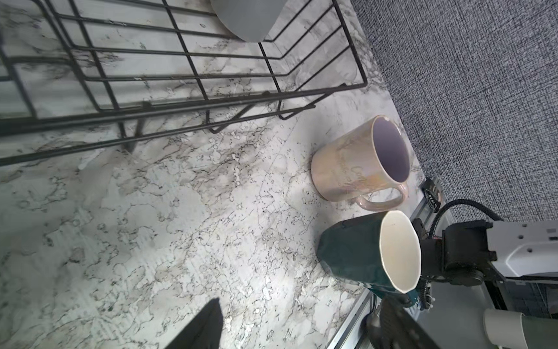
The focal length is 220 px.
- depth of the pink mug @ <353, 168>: 26.4 cm
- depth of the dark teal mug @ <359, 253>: 22.5 cm
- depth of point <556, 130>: 40.8 cm
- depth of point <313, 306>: 27.4 cm
